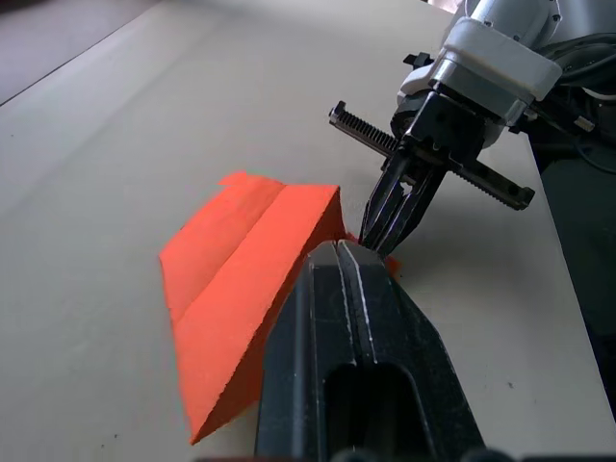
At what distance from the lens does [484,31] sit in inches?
7.01

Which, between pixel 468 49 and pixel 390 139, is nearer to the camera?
pixel 468 49

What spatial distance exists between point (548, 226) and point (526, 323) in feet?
0.341

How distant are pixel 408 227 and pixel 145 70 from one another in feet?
0.820

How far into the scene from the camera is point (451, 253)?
0.248 metres

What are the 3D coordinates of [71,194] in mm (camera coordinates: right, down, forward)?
(-134, -20, 213)

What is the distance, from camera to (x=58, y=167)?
0.733 feet

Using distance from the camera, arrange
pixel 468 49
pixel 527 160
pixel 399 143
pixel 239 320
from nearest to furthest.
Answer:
pixel 239 320 → pixel 468 49 → pixel 399 143 → pixel 527 160

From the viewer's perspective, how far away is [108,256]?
19.3 cm

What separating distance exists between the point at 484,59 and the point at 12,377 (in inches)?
9.80

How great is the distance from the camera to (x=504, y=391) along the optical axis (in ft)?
0.639

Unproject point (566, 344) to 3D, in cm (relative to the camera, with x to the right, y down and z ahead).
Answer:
(15.5, 6.8, 22.4)

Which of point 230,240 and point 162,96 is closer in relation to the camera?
point 230,240

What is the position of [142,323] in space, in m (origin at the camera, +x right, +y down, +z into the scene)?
(-0.077, 0.044, 0.175)

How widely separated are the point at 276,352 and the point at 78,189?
0.206 meters

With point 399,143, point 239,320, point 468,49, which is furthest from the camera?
point 399,143

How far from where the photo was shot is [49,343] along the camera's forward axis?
16.1cm

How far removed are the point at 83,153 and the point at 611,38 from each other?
30.9 cm

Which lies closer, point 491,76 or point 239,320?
point 239,320

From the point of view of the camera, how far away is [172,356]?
0.554 ft

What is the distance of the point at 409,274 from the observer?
22.9 cm

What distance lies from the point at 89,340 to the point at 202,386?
72 mm

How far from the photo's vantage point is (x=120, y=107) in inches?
10.72
